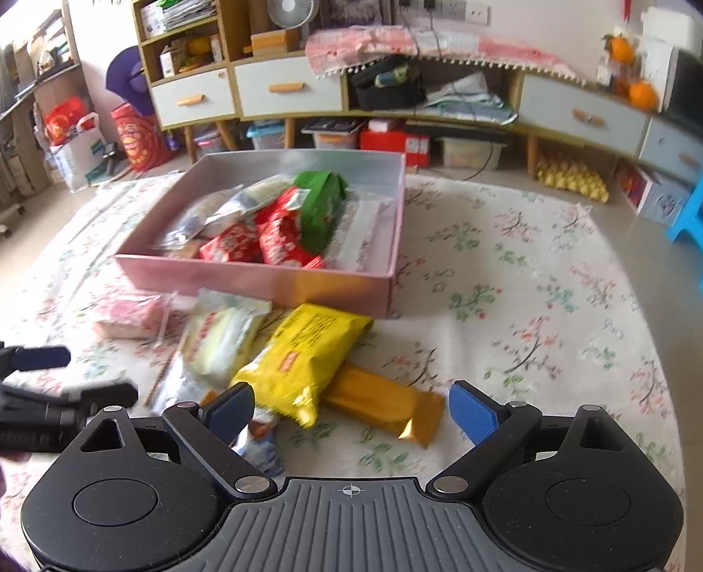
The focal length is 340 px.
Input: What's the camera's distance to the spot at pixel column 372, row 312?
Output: About 24.5 centimeters.
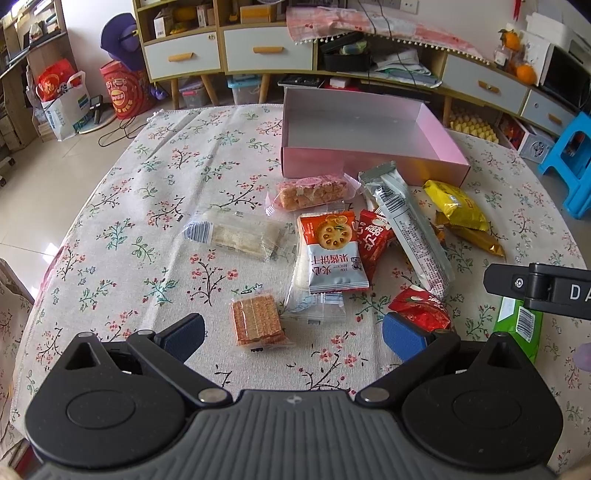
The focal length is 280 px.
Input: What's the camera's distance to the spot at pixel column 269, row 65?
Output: About 93.5 centimeters.
